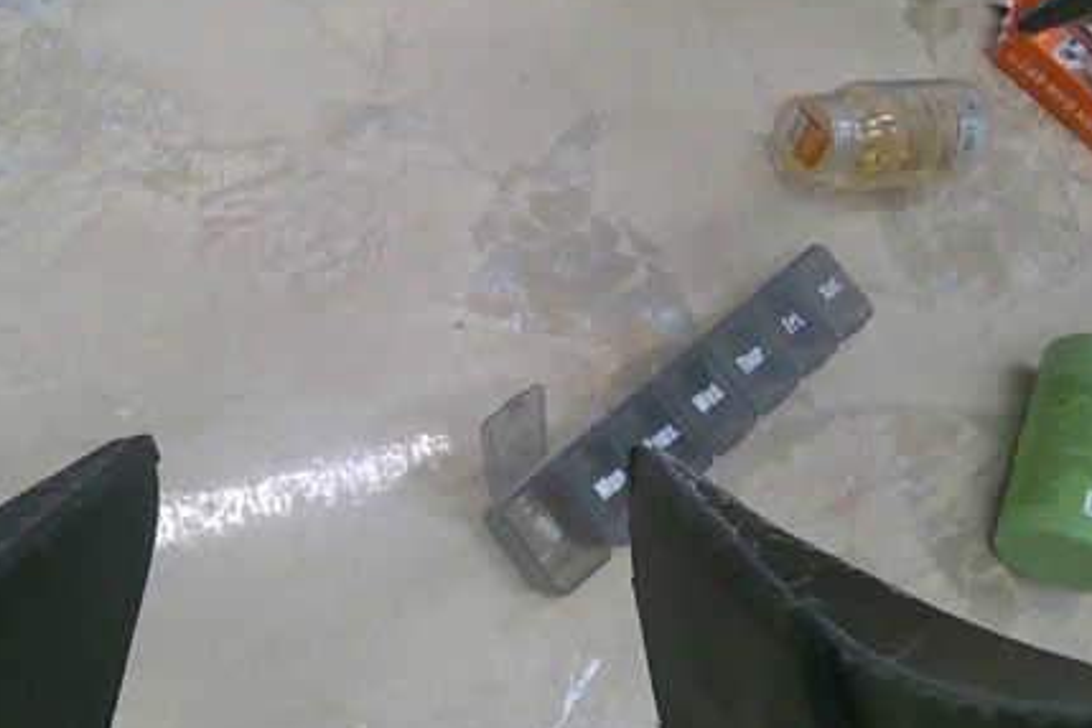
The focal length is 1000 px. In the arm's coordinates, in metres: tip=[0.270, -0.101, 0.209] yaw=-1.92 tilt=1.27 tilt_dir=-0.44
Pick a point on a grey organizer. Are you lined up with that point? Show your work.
Grey organizer: at (556, 520)
Spot straight below the gripper: (233, 611)
Error right in the image ≈ 0.105 m
Error up in the image ≈ 0.032 m
Image right, in the arm's axes = (cos(yaw), sin(yaw)) = (cos(-1.92), sin(-1.92)) = (-0.342, -0.940)
Image up, in the arm's axes = (-sin(yaw), cos(yaw)) = (0.940, -0.342)
Move = error right × image right + error up × image up = 0.105 × (-0.342, -0.940) + 0.032 × (0.940, -0.342) = (-0.006, -0.110) m
Goal = tip + move = (0.270, -0.101) + (-0.006, -0.110) = (0.264, -0.211) m
Distance to move = √((-0.006)² + (-0.110)²) = 0.110 m
Lined up (within 0.02 m)? 0.110 ≥ 0.02, so no
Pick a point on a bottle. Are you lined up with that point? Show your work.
Bottle: at (871, 133)
Spot straight below the gripper: (233, 611)
Error right in the image ≈ 0.253 m
Error up in the image ≈ 0.205 m
Image right, in the arm's axes = (cos(yaw), sin(yaw)) = (cos(-1.92), sin(-1.92)) = (-0.342, -0.940)
Image up, in the arm's axes = (-sin(yaw), cos(yaw)) = (0.940, -0.342)
Move = error right × image right + error up × image up = 0.253 × (-0.342, -0.940) + 0.205 × (0.940, -0.342) = (0.106, -0.308) m
Goal = tip + move = (0.270, -0.101) + (0.106, -0.308) = (0.376, -0.409) m
Distance to move = √(0.106² + (-0.308)²) = 0.326 m
Lined up (within 0.02 m)? 0.326 ≥ 0.02, so no
